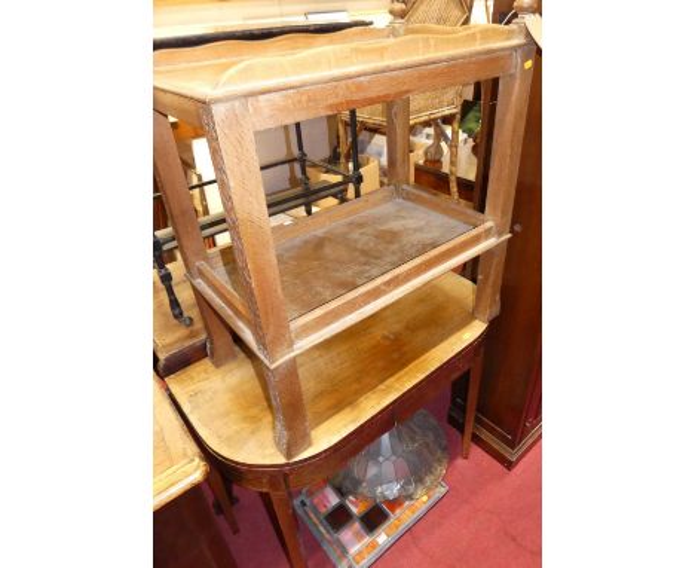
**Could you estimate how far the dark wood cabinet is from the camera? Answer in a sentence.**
In camera coordinates, the dark wood cabinet has a depth of 1.58 m.

